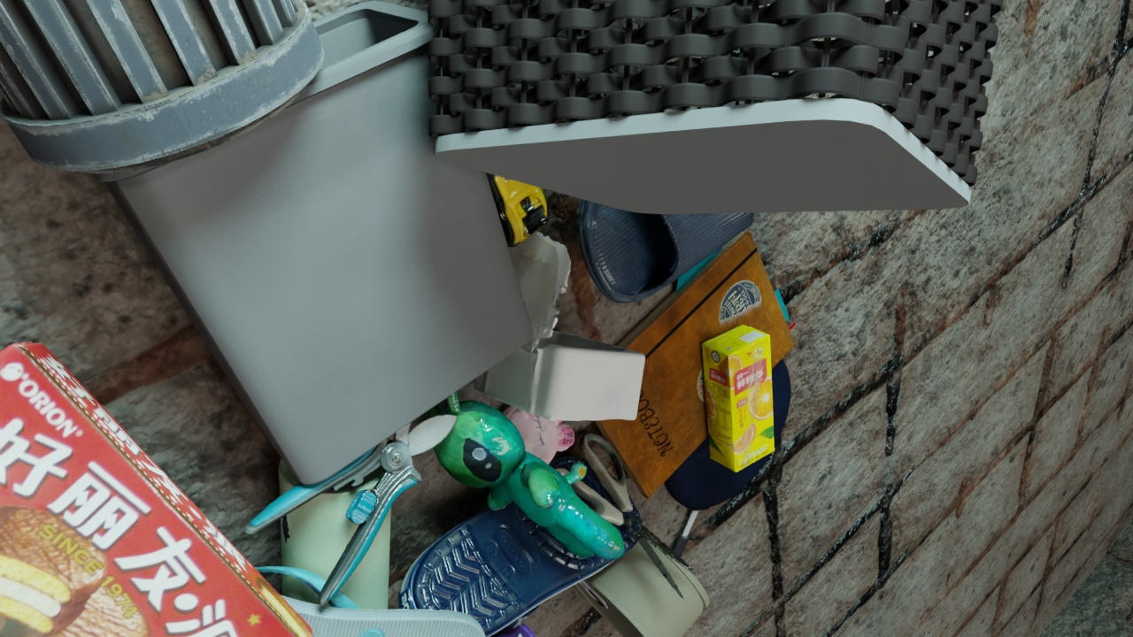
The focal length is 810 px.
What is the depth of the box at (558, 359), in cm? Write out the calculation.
Opposite edges: (553, 240), (553, 421)
Actual span parallel to the image plane ≈ 13.8 cm
Span in the image = 421 − 240 = 181 px
Depth = focal length × actual span / span in the image = 810 × 13.8 / 181 = 61.8 cm
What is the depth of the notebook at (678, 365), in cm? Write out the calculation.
Opposite edges: (769, 277), (611, 444)
Actual span parallel to the image plane ≈ 22.5 cm
Span in the image = √((769 − 611)² + (444 − 277)²) = 230 px
Depth = focal length × actual span / span in the image = 810 × 22.5 / 230 = 79.2 cm
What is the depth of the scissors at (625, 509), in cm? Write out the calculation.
Opposite edges: (584, 437), (684, 598)
Actual span parallel to the image plane ≈ 16.6 cm
Span in the image = √((684 − 584)² + (598 − 437)²) = 190 px
Depth = focal length × actual span / span in the image = 810 × 16.6 / 190 = 70.8 cm
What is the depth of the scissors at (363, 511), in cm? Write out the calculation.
Opposite edges: (435, 415), (364, 608)
Actual span parallel to the image plane ≈ 13.0 cm
Span in the image = √((435 − 364)² + (608 − 415)²) = 206 px
Depth = focal length × actual span / span in the image = 810 × 13.0 / 206 = 51.1 cm
